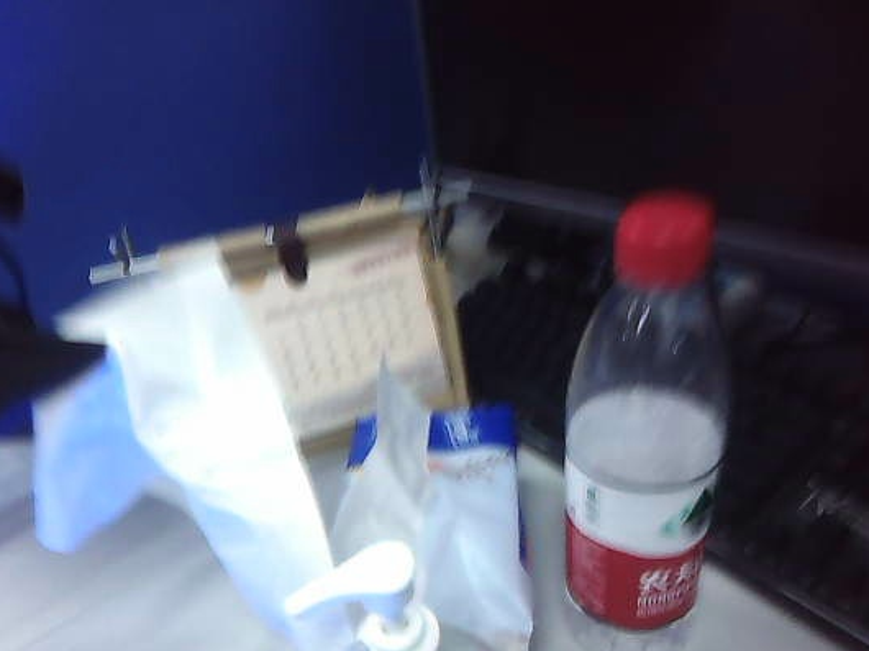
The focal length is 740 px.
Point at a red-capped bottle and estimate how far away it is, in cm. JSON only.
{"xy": [646, 405], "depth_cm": 28.0}
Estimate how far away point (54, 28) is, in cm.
54.6
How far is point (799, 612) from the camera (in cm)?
37.8
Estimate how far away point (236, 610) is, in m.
0.440
